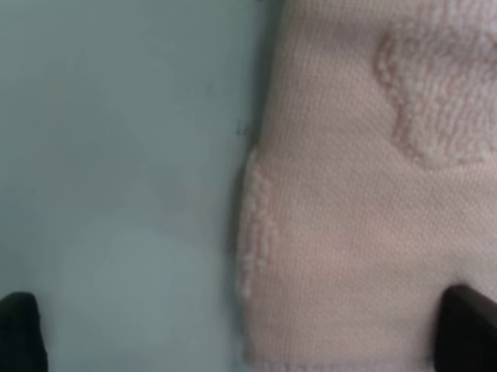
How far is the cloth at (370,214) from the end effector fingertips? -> around 3.6 cm
